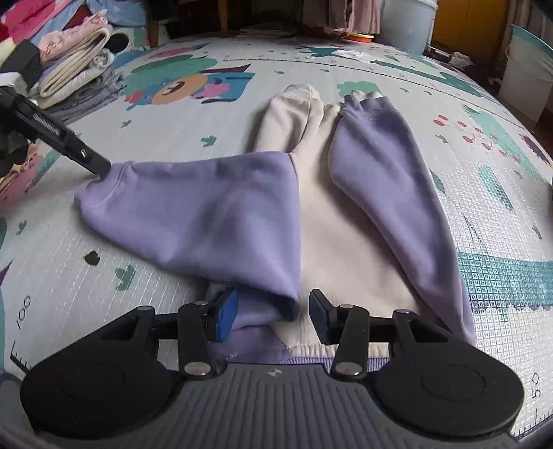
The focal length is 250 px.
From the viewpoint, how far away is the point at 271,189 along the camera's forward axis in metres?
0.208

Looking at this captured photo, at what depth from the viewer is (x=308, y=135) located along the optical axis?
0.983 feet

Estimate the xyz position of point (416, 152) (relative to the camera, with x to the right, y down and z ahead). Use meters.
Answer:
(0.179, -0.099, 0.267)

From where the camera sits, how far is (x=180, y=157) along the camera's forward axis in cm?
29.2

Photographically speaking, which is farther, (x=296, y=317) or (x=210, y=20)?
(x=210, y=20)

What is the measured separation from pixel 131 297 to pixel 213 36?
1.288 meters

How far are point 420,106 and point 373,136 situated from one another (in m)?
0.282

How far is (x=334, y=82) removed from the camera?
46.9 centimetres

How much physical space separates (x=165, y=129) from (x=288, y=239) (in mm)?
287

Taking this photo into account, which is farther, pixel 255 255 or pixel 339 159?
pixel 339 159

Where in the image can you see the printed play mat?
[484,145]

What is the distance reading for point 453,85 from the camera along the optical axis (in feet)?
2.039

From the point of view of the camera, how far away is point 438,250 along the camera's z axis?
0.183 metres

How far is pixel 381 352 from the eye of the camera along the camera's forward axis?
0.464 ft

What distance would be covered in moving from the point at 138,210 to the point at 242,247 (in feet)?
0.427

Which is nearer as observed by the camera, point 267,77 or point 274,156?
point 274,156

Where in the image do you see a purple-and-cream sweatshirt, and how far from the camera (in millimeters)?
[311,221], 223 millimeters

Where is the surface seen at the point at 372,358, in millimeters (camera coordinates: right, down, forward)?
(65, 80, 140)

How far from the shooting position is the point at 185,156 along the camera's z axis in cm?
29.2
